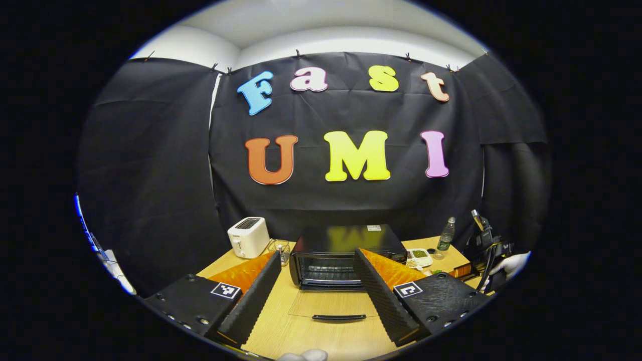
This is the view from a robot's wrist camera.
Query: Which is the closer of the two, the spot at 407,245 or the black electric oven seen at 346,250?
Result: The black electric oven seen at 346,250
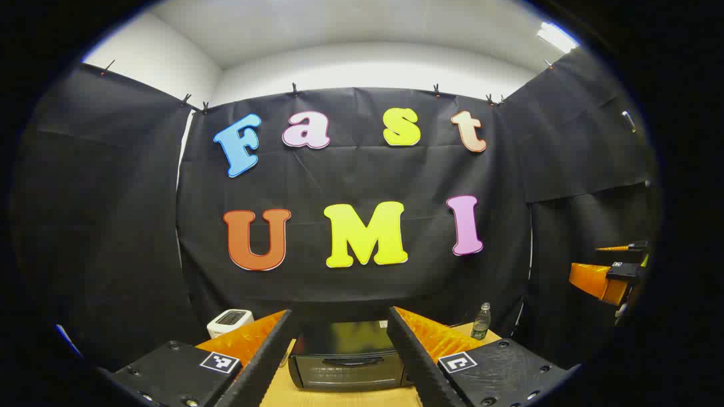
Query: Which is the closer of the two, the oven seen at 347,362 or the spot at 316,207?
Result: The oven seen at 347,362
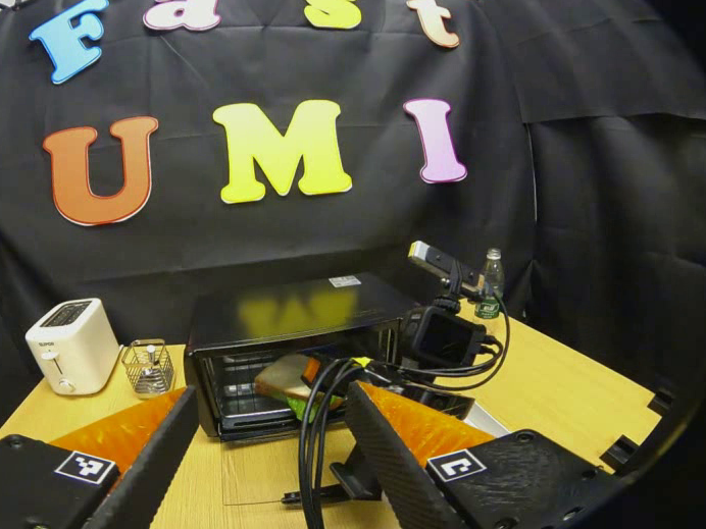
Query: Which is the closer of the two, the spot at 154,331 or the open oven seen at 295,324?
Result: The open oven seen at 295,324
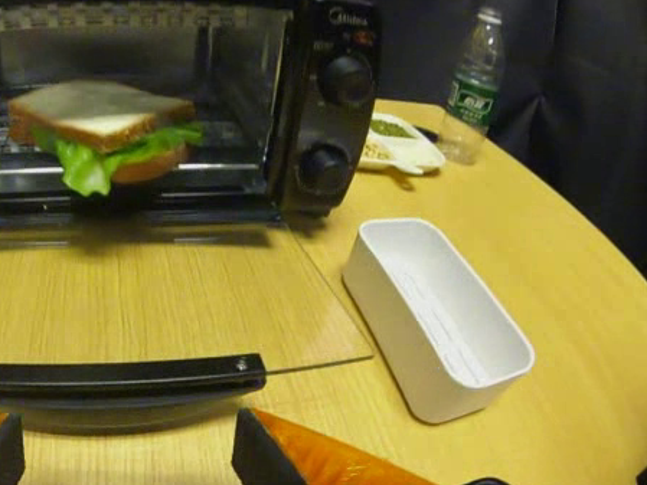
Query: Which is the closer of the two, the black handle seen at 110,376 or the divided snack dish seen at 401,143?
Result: The black handle
